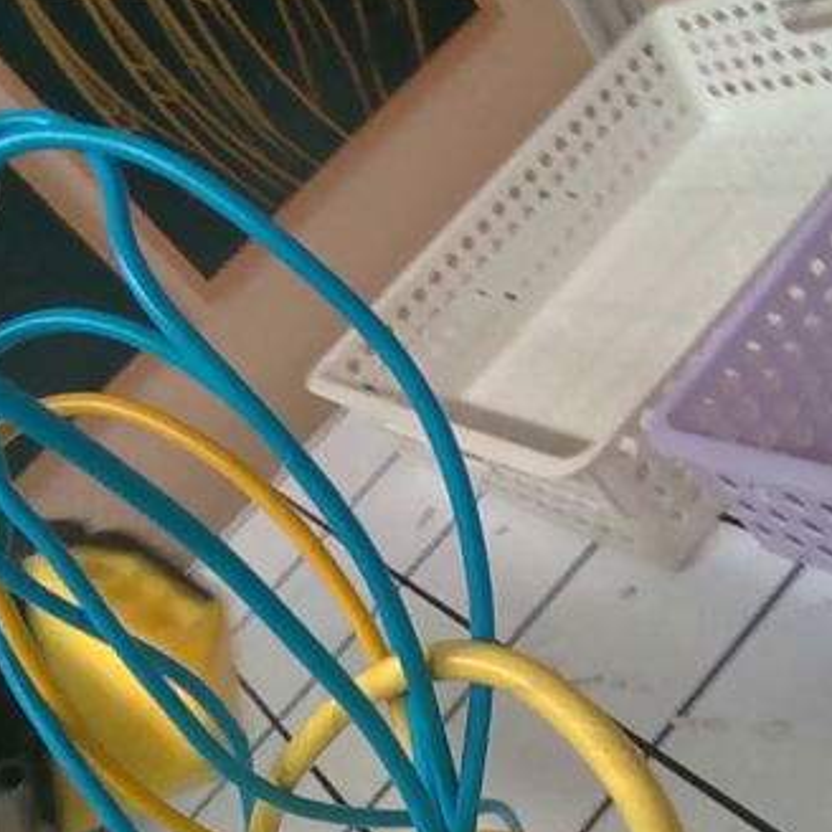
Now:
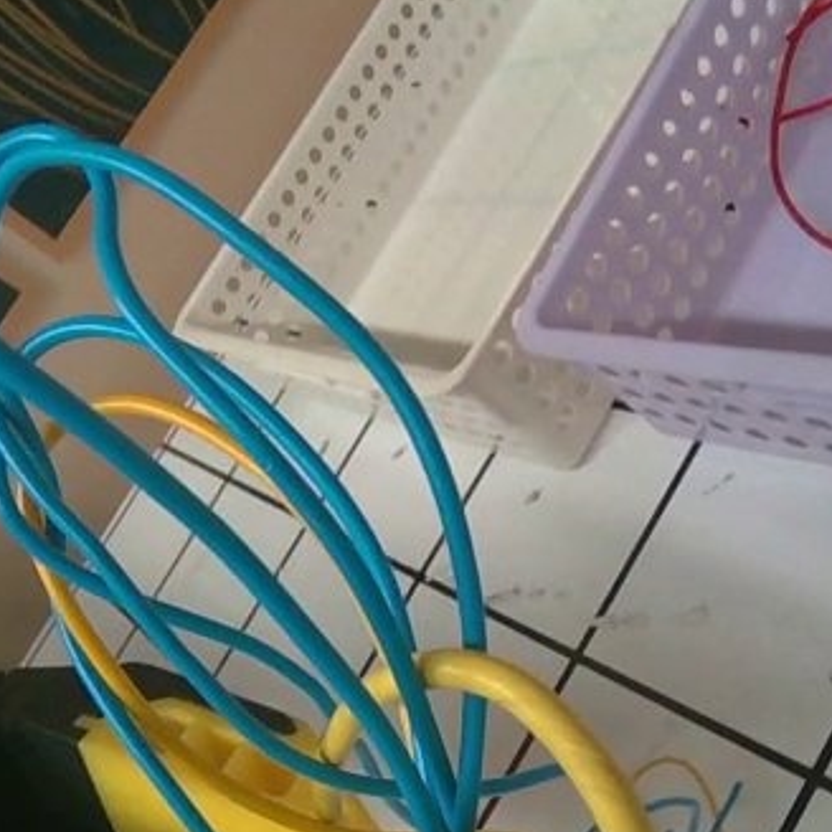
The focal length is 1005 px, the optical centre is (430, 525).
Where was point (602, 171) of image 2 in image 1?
[751, 292]
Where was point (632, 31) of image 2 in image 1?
[787, 176]
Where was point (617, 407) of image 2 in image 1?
[725, 520]
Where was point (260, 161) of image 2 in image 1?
[413, 239]
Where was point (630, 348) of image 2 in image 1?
[753, 460]
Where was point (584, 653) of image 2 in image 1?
[658, 747]
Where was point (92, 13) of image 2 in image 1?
[283, 87]
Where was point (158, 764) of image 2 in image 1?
moved
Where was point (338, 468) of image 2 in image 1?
[439, 535]
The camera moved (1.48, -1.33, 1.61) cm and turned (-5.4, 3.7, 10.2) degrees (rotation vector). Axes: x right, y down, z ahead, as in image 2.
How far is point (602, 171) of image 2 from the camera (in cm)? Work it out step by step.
Match in image 1: (751, 292)
Lens distortion: small
With the camera's turn undone = (751, 292) rotated by (5.4, -3.7, -10.2) degrees = (634, 146)
Parallax in x = 634 − 602 = 32 px
Pixels from centre = 634 − 430 = 204 px
Depth = (focal length × move right − pixels from centre × move ahead) ÷ parallax = (1005 × 1.48 − 204 × 1.61) ÷ 32 = (1487.4 − 328.44) ÷ 32 = 1158.96 ÷ 32 = 36.2 cm
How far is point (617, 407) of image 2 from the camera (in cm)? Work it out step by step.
Match in image 1: (725, 520)
Lens distortion: small
With the camera's turn undone = (725, 520) rotated by (5.4, -3.7, -10.2) degrees = (644, 380)
Parallax in x = 644 − 617 = 27 px
Pixels from centre = 644 − 430 = 214 px
Depth = (focal length × move right − pixels from centre × move ahead) ÷ parallax = (1005 × 1.48 − 214 × 1.61) ÷ 27 = (1487.4 − 344.54) ÷ 27 = 1142.86 ÷ 27 = 42.3 cm
